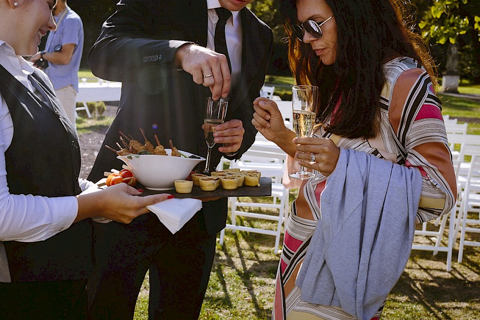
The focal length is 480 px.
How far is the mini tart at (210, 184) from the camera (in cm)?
206.8
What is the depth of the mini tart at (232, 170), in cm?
236.3
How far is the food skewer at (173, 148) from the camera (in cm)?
212.9
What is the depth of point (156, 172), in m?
2.01
